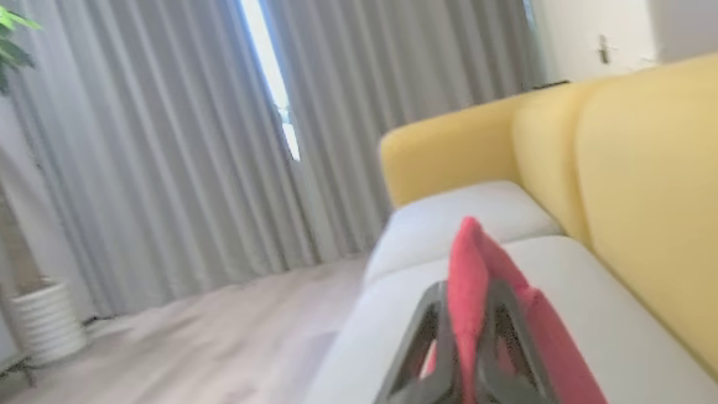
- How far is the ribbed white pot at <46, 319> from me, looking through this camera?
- 3.10 metres
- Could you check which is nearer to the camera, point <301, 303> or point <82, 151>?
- point <301, 303>
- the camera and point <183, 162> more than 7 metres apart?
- no
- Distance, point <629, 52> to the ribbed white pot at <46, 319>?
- 2.82 metres
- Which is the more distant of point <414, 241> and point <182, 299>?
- point <182, 299>
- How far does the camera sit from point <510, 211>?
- 1.79 metres
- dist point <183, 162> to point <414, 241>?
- 2.29 metres
